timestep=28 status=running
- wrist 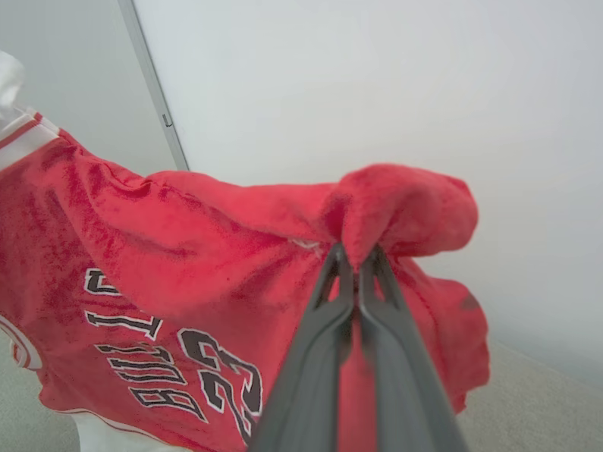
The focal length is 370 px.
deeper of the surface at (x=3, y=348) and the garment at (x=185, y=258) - The surface at (x=3, y=348)
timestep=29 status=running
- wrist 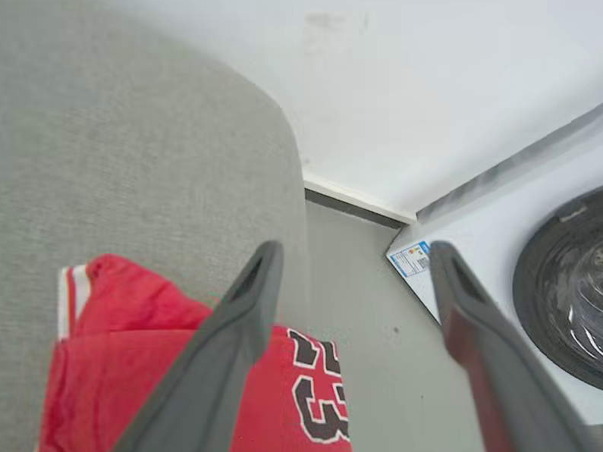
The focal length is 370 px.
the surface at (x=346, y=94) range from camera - 63 cm
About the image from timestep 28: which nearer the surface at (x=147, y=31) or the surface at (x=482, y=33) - The surface at (x=482, y=33)
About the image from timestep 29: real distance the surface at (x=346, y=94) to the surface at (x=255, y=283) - 59 cm
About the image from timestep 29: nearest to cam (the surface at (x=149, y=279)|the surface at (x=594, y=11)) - The surface at (x=149, y=279)
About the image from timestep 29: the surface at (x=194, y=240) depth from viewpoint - 25 cm
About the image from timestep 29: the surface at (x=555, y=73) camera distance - 57 cm
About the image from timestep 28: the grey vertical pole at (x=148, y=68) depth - 101 cm
